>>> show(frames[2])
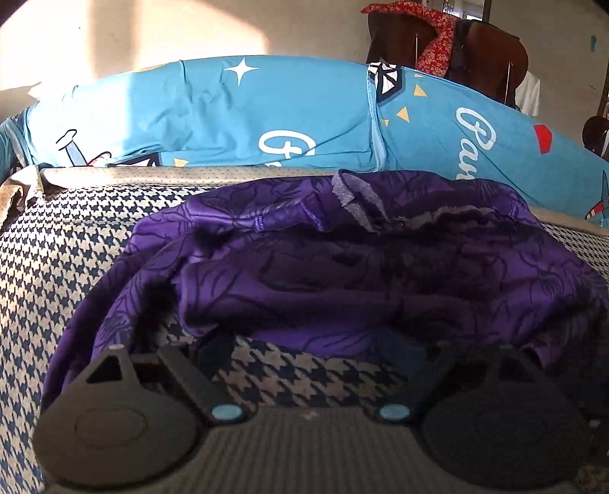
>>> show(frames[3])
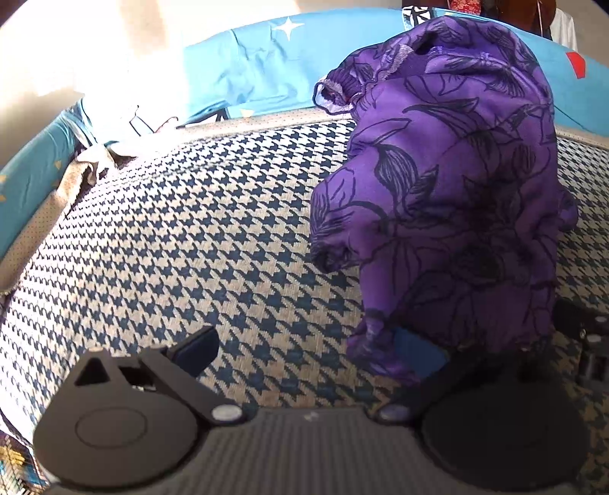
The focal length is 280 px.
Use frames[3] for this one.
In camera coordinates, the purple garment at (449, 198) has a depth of 16.7 centimeters.
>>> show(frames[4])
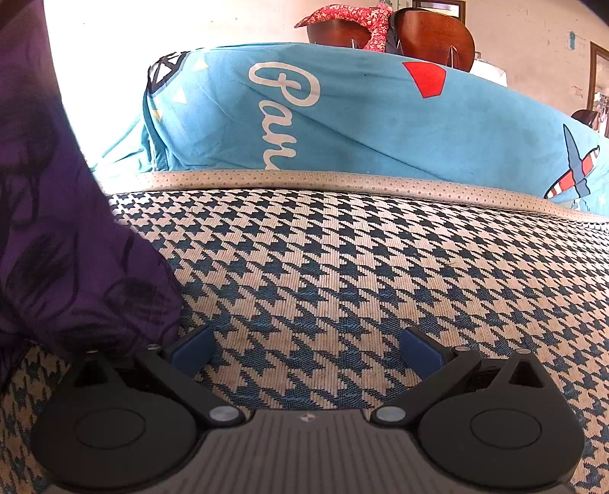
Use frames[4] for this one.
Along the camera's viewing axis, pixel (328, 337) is 14.9 centimeters out.
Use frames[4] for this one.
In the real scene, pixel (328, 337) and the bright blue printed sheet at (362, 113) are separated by 25.3 centimeters, point to point.
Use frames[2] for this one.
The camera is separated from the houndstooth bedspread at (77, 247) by 25.4 centimeters.
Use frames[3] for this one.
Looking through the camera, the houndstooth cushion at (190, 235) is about 28.2 centimeters away.
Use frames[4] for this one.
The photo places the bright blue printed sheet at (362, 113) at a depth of 28.3 centimeters.
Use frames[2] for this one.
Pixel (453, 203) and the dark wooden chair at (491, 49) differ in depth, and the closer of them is pixel (453, 203).
